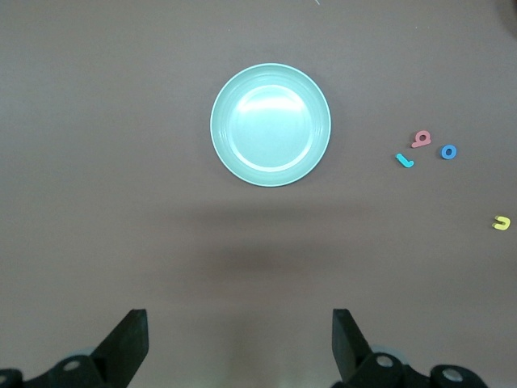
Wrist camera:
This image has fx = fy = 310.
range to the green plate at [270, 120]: 53 cm
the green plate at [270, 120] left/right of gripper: right
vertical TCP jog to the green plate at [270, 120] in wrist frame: 16 cm up
